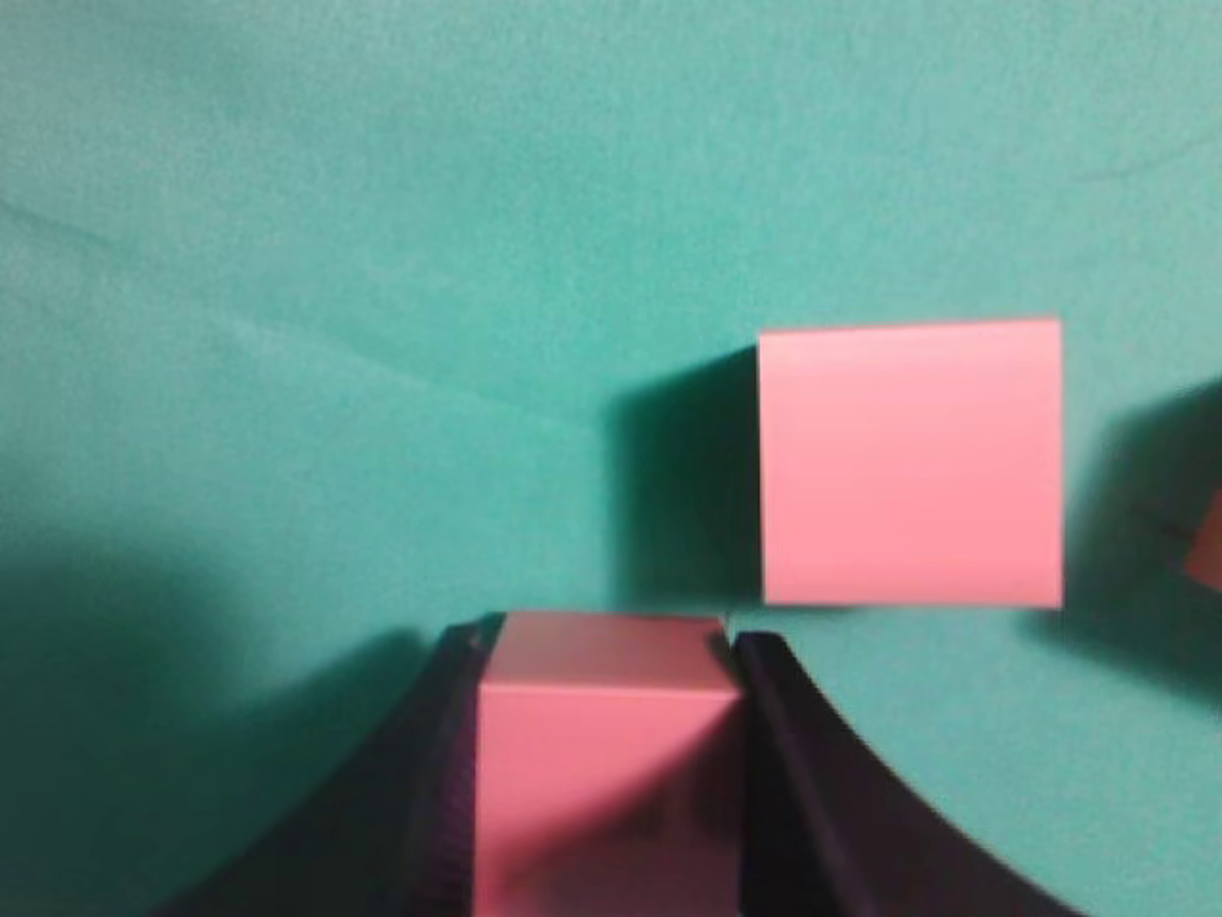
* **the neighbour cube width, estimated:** 3.1 cm
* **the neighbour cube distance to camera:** 9.9 cm
